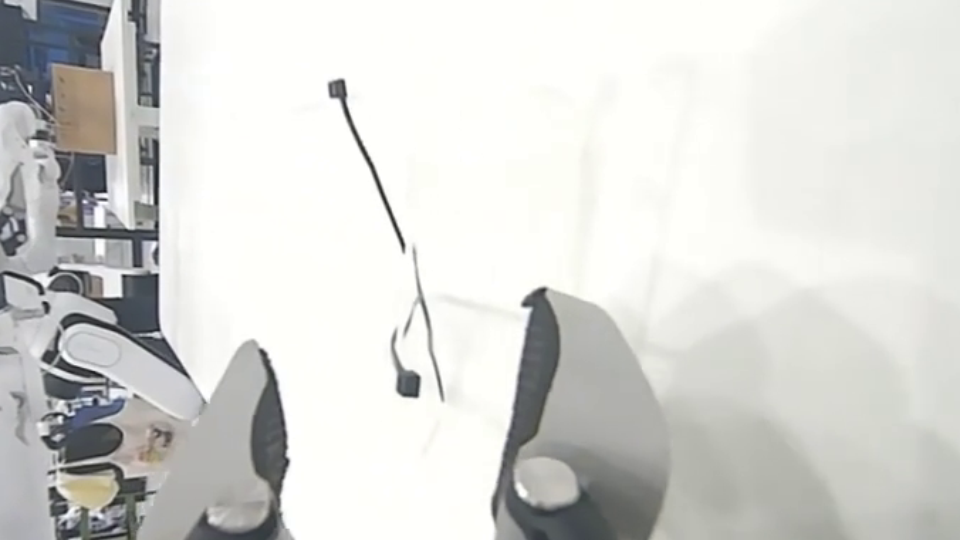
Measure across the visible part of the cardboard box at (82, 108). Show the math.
True size ≈ 23.6 cm
Endpoints: (81, 67), (85, 152)
Size in pixels = √((85 - 81)² + (152 - 67)²) = 85 px
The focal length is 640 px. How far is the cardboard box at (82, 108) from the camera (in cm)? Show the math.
Distance = focal length × true size / size in pixels = 640 × 23.6 / 85 = 177.7 cm
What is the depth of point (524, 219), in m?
0.169
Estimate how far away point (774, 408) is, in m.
0.106
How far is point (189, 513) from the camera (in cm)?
8.6
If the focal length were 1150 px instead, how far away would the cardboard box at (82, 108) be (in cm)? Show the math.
Distance = focal length × true size / size in pixels = 1150 × 23.6 / 85 = 319.3 cm
